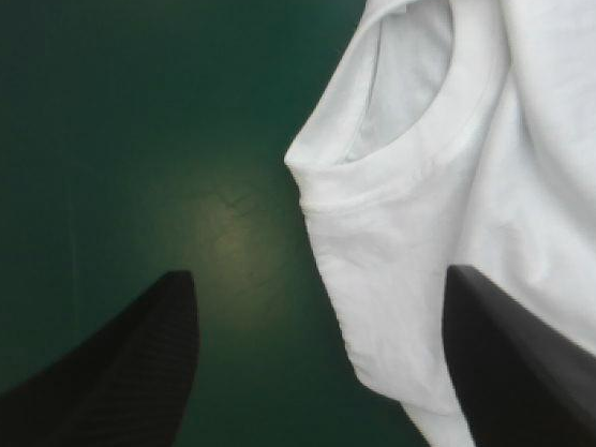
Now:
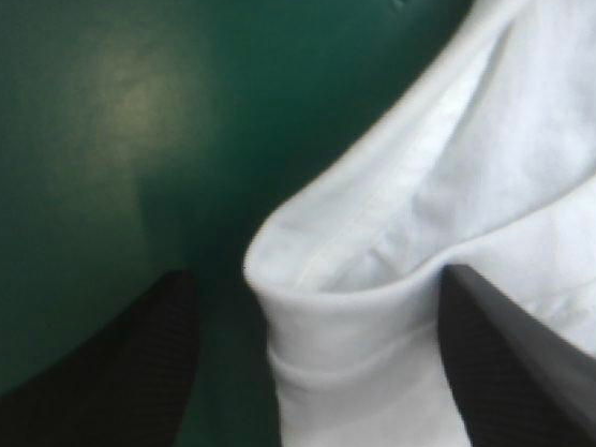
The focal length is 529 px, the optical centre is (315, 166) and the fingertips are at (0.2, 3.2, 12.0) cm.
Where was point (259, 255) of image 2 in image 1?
[291, 154]
